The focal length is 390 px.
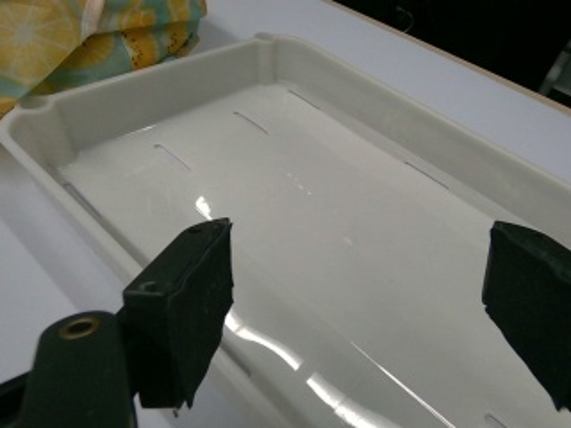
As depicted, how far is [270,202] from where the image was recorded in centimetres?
23.0

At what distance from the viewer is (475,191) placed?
24.9 cm

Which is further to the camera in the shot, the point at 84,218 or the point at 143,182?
the point at 143,182

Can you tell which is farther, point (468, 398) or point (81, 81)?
point (81, 81)

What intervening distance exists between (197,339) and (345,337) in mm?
112

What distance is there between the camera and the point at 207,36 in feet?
1.236

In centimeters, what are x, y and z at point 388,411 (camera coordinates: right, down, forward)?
(4.2, 8.0, 15.4)

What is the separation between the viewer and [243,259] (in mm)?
201

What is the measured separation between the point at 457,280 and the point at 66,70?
24.6 centimetres

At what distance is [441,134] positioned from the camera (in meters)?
0.247

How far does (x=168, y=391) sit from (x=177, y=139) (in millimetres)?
214

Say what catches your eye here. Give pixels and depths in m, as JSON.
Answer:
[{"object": "bag", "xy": [50, 45], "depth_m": 0.215}]

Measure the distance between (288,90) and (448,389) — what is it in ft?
0.810

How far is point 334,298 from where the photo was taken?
0.189 meters

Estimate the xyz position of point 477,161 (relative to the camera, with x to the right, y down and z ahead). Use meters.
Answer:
(0.123, -0.034, 0.239)

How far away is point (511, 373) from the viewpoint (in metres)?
0.166

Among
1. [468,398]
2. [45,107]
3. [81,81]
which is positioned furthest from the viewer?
[81,81]

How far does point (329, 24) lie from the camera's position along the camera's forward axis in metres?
0.428
